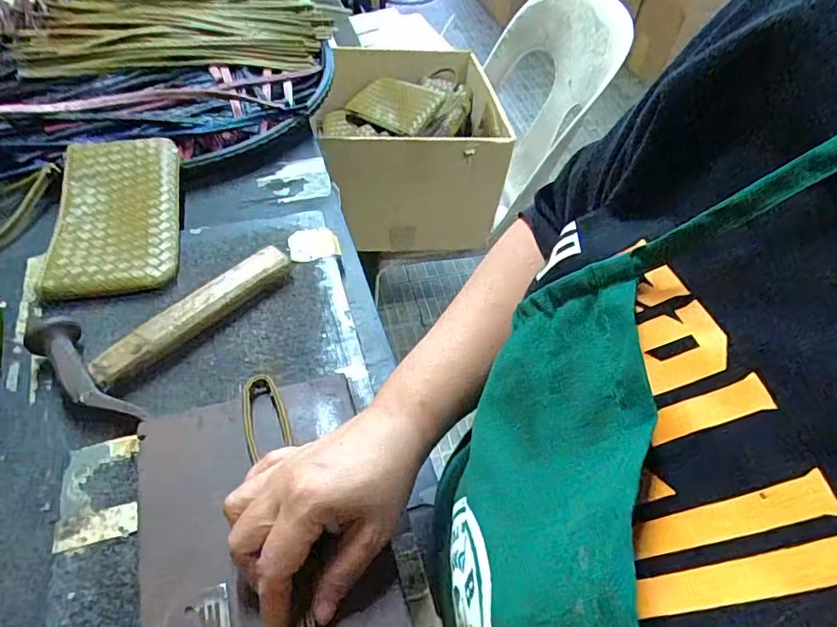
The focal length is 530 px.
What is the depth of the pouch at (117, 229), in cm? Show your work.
Edges: (111, 141), (110, 295)
True span ≈ 14.9 cm
Span in the image = sqrt((111 - 110)^2 + (295 - 141)^2) = 154 px
Distance from the camera = focal length * true span / span in the image = 530 * 14.9 / 154 = 51.3 cm
